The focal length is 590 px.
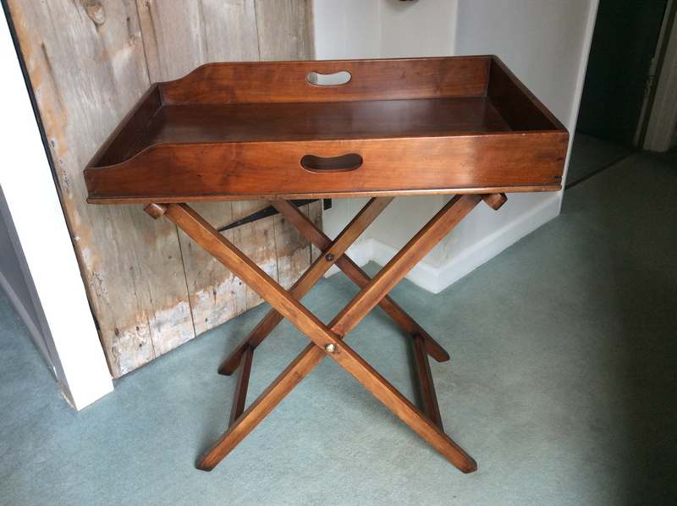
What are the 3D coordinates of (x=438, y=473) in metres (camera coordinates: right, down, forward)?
(0.25, 0.56, 1.48)

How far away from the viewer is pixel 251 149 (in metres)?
1.03

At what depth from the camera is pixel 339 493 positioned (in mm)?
1428

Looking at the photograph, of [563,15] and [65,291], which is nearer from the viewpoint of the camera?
[65,291]

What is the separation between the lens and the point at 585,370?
1.81 metres

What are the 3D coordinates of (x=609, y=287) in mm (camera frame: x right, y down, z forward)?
(1035, 131, 2236)

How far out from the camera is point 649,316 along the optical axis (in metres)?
2.07

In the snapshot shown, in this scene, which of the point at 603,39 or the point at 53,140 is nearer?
the point at 53,140

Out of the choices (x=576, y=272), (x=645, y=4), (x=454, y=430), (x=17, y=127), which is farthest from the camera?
(x=645, y=4)

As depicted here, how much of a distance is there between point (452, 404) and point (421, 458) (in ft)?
0.75

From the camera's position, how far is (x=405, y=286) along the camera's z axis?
7.43 ft

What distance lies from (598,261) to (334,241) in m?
1.35

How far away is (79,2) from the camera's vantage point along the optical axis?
1.39m

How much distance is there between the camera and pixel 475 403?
5.56ft

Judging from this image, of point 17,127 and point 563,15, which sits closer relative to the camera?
point 17,127

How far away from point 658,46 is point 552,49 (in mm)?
1345

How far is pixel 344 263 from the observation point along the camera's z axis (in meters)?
1.73

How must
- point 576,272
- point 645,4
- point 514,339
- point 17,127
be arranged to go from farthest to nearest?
point 645,4, point 576,272, point 514,339, point 17,127

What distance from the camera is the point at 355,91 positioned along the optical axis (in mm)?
1445

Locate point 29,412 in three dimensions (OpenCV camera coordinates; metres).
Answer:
(-0.90, 0.46, 1.71)

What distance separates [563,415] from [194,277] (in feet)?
3.90

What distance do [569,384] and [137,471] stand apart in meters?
1.24

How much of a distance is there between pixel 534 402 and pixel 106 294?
128cm
